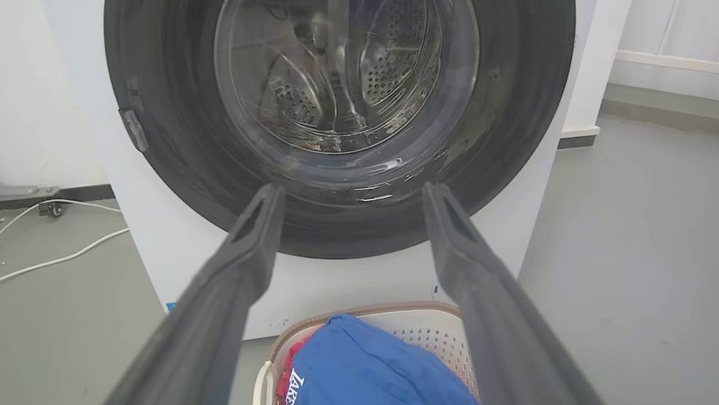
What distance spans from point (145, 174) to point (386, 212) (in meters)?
0.307

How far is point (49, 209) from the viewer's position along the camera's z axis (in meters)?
1.014

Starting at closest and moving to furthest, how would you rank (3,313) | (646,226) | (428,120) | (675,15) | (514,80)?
(514,80) → (428,120) → (3,313) → (646,226) → (675,15)

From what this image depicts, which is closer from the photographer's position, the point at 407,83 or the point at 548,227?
the point at 407,83

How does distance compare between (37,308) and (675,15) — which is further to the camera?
(675,15)

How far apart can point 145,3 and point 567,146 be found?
1.348 meters

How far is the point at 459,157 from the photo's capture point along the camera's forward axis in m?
0.455

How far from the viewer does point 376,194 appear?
0.477m

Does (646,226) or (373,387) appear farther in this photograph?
(646,226)

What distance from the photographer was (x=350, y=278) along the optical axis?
595mm

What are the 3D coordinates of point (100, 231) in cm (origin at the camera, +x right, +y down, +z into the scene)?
(-70.6, 8.1, 96.3)

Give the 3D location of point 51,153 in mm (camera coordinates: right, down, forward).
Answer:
(-878, -138, 980)

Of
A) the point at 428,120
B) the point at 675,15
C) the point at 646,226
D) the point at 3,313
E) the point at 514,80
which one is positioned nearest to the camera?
the point at 514,80

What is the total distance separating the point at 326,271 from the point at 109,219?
2.586 ft

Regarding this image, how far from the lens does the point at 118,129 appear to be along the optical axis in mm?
395

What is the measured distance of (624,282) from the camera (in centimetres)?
77.0

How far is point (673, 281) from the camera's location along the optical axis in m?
0.766

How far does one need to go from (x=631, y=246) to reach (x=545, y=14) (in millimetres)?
750

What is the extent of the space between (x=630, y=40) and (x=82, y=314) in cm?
224.4

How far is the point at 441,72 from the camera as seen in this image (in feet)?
1.494

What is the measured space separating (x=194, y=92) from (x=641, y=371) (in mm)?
814

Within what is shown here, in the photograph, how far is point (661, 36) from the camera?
149.5 centimetres

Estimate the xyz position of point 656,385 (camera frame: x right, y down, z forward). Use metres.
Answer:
(0.489, 0.303, 0.590)
